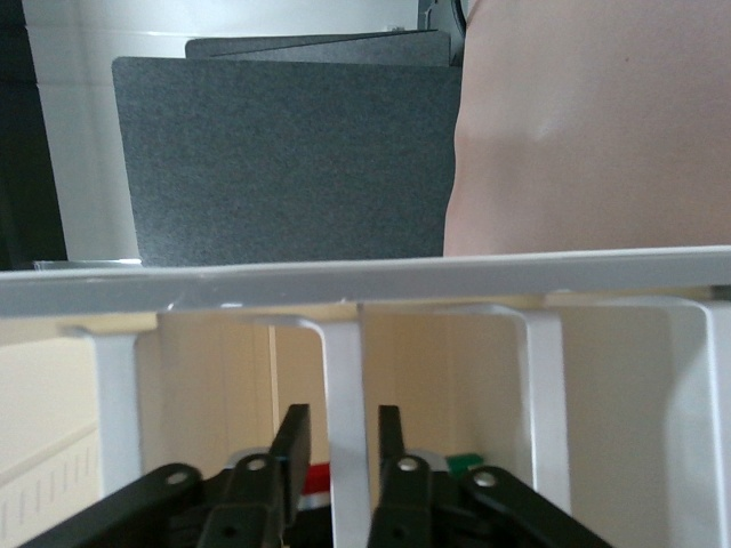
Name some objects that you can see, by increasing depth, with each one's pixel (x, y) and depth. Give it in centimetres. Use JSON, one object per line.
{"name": "red object", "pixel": [318, 478], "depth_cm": 19.1}
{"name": "pink sheet", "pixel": [583, 125], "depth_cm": 27.6}

